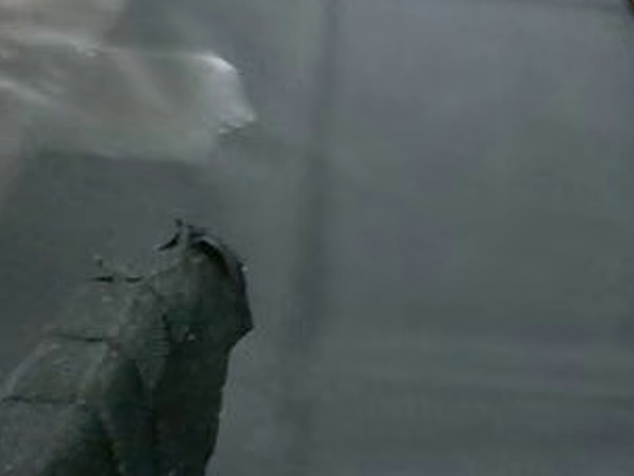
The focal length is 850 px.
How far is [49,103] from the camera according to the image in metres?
0.254

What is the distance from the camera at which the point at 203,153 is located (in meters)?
0.242

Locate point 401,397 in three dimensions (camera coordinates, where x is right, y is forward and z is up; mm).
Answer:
(19, 184, -34)

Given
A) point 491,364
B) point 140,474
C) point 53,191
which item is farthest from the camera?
point 53,191

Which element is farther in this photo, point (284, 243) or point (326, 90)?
point (326, 90)

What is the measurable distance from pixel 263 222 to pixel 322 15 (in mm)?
112

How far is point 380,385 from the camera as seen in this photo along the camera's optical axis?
18.6 cm

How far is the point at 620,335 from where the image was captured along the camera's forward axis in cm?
19.7

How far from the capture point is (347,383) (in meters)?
0.186

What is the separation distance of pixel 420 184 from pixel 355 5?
105 millimetres

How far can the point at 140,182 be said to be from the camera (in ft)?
0.760

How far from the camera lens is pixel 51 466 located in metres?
0.068

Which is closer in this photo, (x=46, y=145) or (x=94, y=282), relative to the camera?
(x=94, y=282)

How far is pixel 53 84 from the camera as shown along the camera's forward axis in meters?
0.261

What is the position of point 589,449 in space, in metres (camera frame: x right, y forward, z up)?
(0.057, 0.175, -0.044)

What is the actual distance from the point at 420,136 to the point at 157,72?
8.4cm

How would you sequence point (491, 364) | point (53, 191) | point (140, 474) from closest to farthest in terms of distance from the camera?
point (140, 474), point (491, 364), point (53, 191)

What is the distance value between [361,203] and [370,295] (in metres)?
0.034

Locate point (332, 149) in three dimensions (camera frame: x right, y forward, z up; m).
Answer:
(0.005, 0.247, 0.026)

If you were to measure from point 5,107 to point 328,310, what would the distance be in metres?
0.116

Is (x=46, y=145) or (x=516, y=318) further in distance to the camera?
(x=46, y=145)

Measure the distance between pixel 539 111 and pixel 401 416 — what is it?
0.129 metres

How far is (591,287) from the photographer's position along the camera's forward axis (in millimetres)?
209
